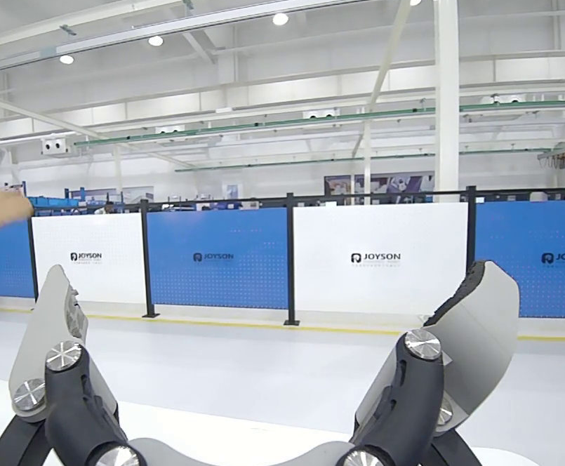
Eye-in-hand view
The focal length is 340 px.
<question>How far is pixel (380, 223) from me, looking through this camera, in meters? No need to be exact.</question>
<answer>It's roughly 2.94m from the lens.</answer>
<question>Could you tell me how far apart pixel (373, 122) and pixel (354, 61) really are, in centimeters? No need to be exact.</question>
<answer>About 97cm.</answer>
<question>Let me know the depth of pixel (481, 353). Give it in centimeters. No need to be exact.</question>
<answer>The depth is 9cm.</answer>
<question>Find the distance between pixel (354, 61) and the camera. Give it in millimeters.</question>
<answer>The camera is 5278mm from pixel (354, 61).</answer>
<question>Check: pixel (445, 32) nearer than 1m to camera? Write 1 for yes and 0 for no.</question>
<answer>0</answer>
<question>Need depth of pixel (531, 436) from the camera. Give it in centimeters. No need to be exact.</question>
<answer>153cm from the camera.</answer>
